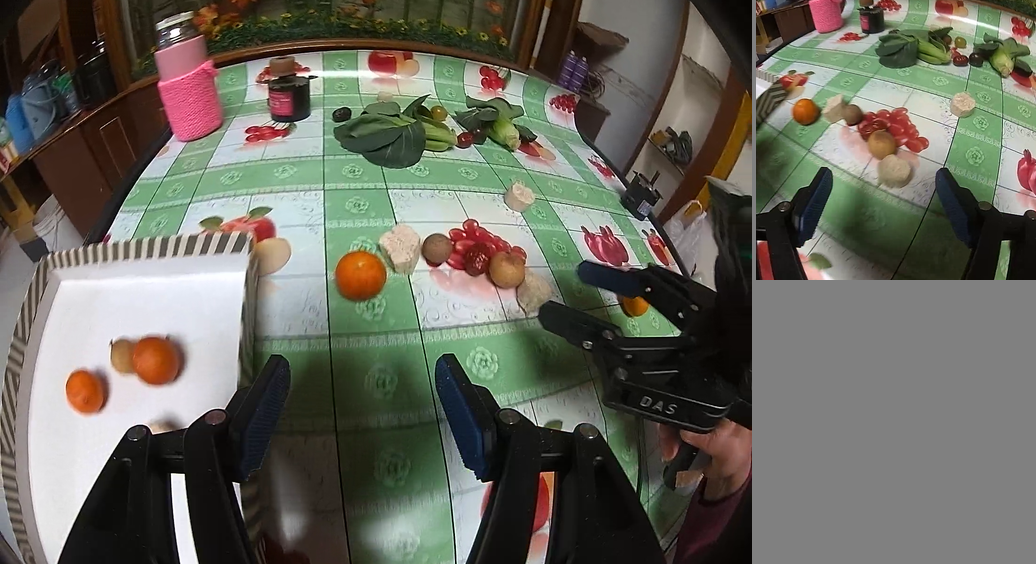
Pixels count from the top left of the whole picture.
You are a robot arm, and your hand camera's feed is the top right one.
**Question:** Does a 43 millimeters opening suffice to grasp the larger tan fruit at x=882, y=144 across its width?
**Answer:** Yes.

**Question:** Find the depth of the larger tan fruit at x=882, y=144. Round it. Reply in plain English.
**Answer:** The larger tan fruit at x=882, y=144 has a depth from the camera of 16 centimeters.

